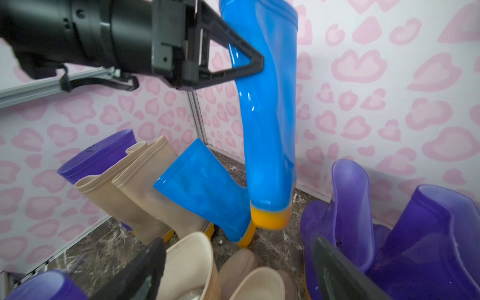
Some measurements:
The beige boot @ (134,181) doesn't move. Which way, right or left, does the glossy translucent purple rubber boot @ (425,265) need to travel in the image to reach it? Left
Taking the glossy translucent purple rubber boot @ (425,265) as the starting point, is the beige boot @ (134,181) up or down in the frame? Up
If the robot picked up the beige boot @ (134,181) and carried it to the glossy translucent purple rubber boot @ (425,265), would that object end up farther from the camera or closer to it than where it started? Closer
